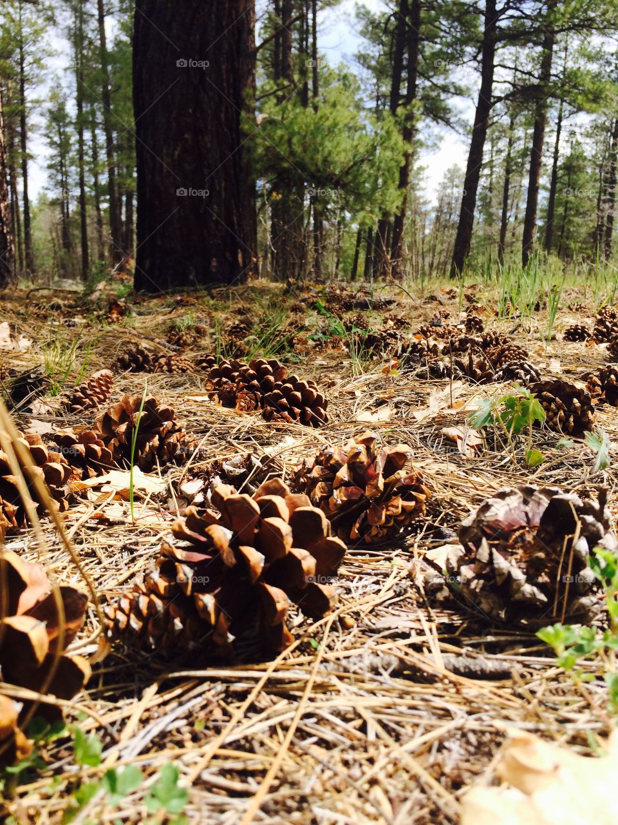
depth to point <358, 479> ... 34.5 cm
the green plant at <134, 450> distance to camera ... 37.1 cm
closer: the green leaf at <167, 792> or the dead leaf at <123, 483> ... the green leaf
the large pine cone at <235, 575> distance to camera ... 26.6 cm
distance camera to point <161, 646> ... 25.4 cm
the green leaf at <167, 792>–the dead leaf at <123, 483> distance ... 24.1 cm
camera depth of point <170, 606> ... 25.6 cm
